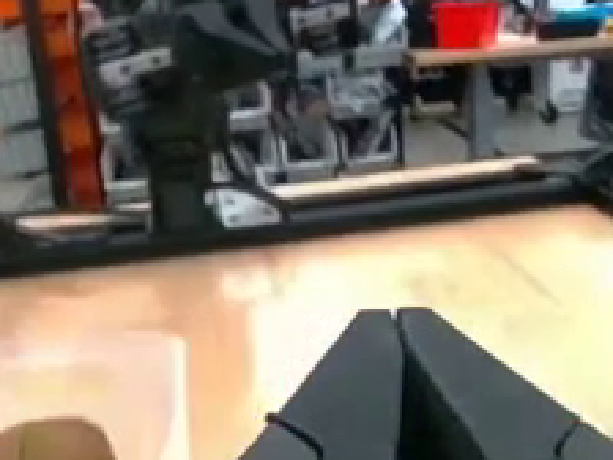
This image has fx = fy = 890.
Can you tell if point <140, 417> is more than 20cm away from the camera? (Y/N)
Y
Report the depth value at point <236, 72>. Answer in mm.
523mm
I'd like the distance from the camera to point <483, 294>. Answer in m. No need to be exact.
0.62m
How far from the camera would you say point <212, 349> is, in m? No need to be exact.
0.57m
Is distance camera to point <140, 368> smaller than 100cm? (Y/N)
Y
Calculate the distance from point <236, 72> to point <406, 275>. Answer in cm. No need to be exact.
23cm
